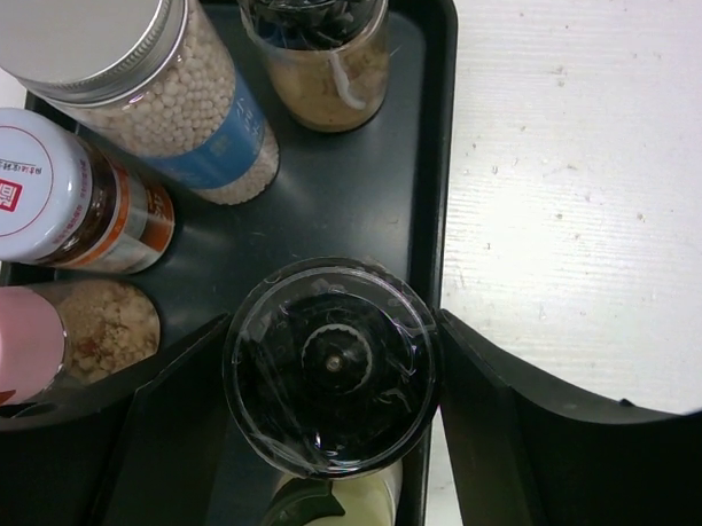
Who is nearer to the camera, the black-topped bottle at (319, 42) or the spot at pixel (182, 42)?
The spot at pixel (182, 42)
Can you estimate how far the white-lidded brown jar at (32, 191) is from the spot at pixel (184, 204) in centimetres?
About 9.9 cm
